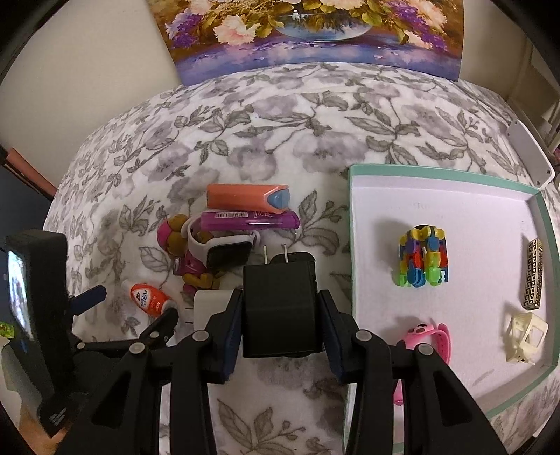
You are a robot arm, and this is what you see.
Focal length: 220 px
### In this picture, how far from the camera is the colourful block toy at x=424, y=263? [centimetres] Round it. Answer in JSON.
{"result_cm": 12}

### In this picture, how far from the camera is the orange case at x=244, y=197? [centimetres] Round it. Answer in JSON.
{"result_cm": 17}

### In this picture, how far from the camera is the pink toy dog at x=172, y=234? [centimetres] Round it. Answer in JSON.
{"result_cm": 17}

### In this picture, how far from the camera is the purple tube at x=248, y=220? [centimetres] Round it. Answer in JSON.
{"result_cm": 17}

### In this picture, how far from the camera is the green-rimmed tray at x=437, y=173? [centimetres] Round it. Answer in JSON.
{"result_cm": 15}

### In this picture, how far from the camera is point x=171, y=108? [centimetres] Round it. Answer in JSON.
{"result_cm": 32}

